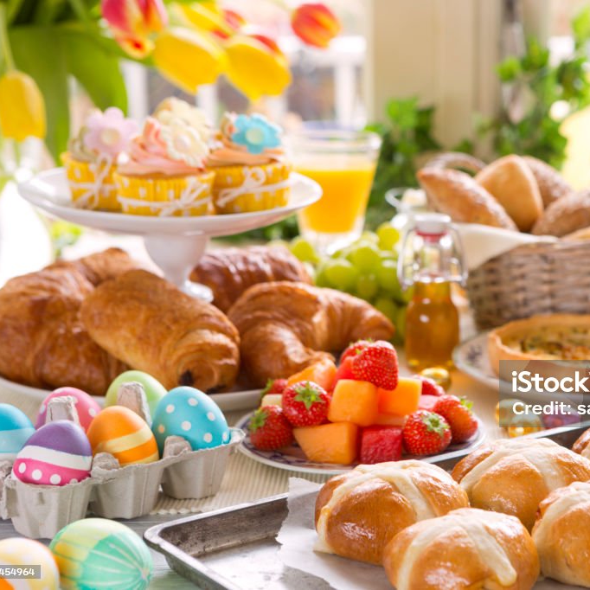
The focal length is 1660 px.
For the white cake stand versus the glass bottle of honey, the larger object is the white cake stand.
The distance between the lens and the white cake stand is 1.20m.
The estimated width of the glass bottle of honey is 0.05m.
The glass bottle of honey lies at roughly 1.26m from the camera.
